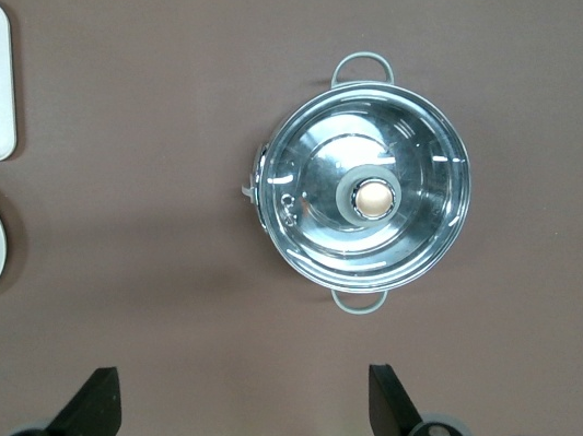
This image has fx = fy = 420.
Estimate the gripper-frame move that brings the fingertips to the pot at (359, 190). Shift 10.3 cm to the right, 5.7 cm up and 28.5 cm forward.
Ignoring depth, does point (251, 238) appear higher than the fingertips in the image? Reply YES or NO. YES.
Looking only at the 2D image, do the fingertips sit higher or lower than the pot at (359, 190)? The fingertips are lower in the 2D image.
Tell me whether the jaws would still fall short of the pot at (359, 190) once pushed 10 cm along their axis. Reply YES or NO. YES
